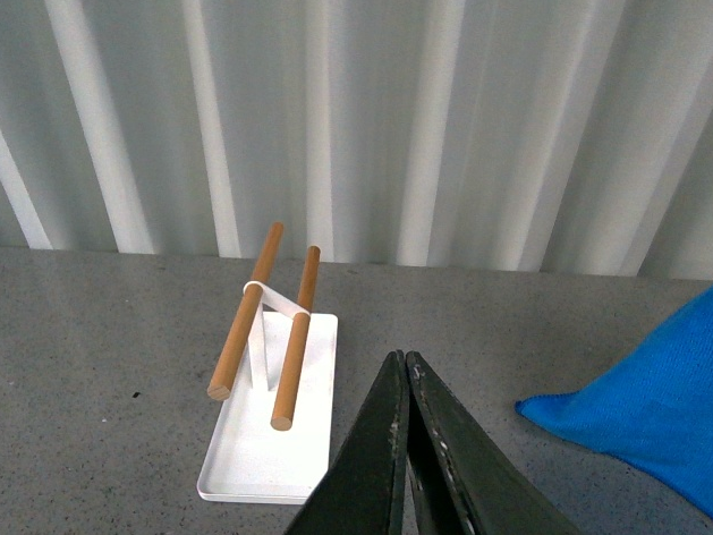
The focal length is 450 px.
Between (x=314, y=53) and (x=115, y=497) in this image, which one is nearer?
(x=115, y=497)

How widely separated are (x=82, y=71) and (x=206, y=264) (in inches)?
11.63

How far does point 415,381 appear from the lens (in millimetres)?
85

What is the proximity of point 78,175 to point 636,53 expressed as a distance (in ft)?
2.55

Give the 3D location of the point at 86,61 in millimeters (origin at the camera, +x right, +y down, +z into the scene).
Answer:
(-325, -248, 543)

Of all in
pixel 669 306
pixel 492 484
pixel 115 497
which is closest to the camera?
pixel 492 484

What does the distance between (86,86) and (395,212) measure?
0.43 m

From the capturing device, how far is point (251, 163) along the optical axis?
0.63 metres

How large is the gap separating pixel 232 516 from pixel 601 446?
1.047 ft

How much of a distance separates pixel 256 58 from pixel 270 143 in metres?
0.11

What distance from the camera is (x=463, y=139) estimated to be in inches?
23.82

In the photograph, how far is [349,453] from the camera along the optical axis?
0.07 metres

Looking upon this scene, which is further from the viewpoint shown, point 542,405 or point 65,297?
point 65,297

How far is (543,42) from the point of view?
1.803ft

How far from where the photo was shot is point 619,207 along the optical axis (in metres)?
0.65

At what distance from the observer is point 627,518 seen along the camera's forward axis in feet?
1.22

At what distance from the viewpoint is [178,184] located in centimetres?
66.7

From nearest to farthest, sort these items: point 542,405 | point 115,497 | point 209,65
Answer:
point 115,497, point 542,405, point 209,65

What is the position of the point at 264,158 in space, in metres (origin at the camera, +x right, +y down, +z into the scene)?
(-0.130, -0.154, 0.641)

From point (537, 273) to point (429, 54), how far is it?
37.6cm

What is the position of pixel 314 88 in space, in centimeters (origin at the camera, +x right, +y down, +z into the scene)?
(-5.2, -22.2, 56.4)

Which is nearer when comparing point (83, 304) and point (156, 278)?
point (83, 304)

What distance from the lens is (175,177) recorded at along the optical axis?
660 mm
